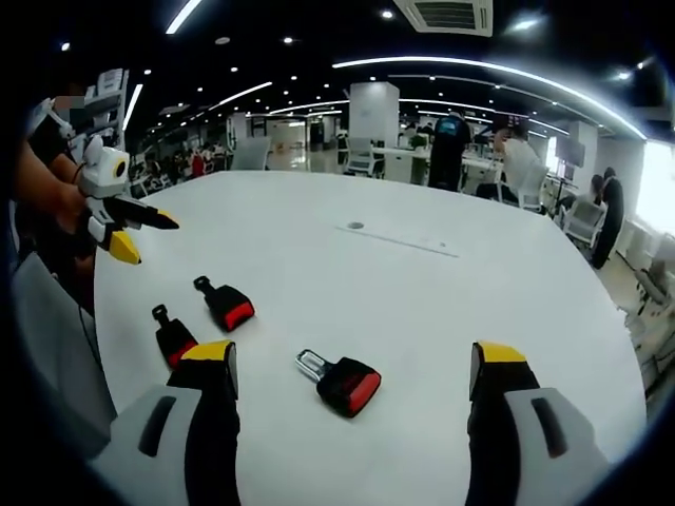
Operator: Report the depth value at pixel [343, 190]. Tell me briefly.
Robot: Approximately 91.8 cm.
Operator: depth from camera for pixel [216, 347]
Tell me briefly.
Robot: 6.6 cm, roughly.
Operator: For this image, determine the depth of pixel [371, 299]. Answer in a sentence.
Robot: Pixel [371, 299] sits about 31.7 cm away.
